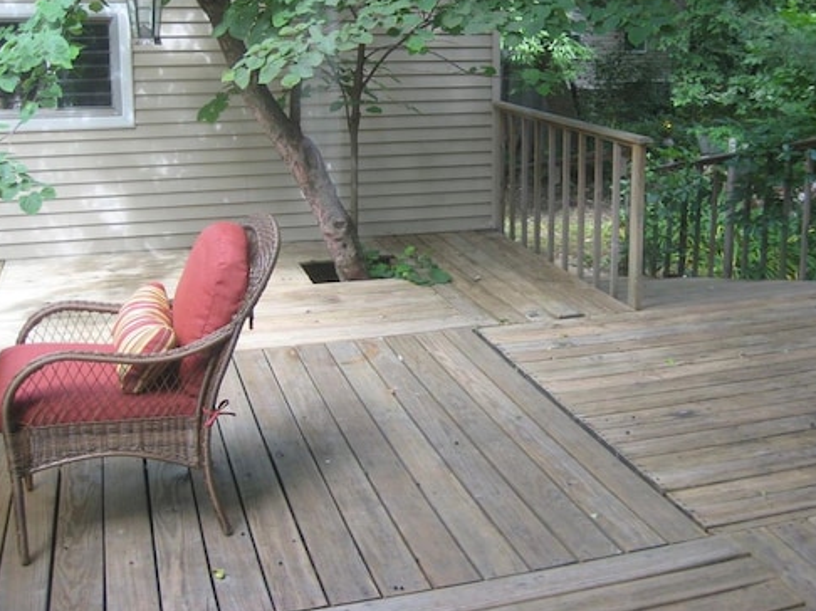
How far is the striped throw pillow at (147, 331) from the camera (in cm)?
320.3
